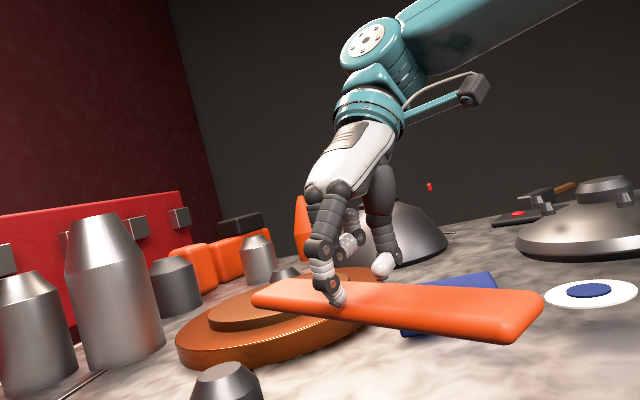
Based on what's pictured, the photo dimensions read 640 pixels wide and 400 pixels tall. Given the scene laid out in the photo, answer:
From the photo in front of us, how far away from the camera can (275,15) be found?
2.835 meters

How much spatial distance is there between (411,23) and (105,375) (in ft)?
2.407

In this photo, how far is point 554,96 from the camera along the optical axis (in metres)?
2.388

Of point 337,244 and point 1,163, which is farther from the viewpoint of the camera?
point 1,163

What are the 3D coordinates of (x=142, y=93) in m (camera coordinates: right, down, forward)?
(-1.029, -0.617, 2.618)

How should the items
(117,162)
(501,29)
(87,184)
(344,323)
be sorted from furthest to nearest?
1. (117,162)
2. (87,184)
3. (344,323)
4. (501,29)

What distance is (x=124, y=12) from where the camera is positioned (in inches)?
103.49

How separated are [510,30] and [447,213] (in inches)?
91.47

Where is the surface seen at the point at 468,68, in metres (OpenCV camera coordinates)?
(0.825, -0.730, 2.508)

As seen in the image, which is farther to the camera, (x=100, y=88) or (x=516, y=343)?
(x=100, y=88)

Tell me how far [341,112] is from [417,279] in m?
0.569

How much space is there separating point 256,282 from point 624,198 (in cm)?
88.6

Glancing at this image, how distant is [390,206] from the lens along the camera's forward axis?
37.2cm

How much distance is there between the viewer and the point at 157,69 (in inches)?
110.25

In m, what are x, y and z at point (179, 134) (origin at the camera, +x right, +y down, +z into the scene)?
(-0.891, -0.415, 2.863)

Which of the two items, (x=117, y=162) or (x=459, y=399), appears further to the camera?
(x=117, y=162)

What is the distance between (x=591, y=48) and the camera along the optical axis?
91.00 inches

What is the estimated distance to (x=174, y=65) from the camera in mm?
2980

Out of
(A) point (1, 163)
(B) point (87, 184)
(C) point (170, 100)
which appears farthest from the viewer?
(C) point (170, 100)

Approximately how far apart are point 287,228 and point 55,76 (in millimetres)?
1538

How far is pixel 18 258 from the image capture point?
3.557ft

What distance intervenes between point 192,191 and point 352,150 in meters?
2.641

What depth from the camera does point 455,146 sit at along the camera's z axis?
257.5 cm
